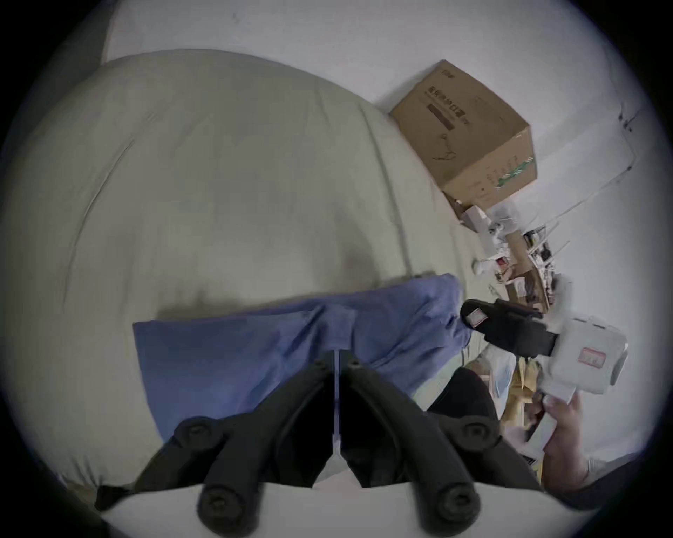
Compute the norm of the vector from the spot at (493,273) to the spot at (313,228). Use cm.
90 centimeters
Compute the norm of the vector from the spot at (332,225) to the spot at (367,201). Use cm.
11 centimeters
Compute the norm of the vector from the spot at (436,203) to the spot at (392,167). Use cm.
21 centimeters
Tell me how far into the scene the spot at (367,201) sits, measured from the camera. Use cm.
34 centimeters
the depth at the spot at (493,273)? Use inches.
29 inches
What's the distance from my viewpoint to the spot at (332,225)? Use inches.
11 inches
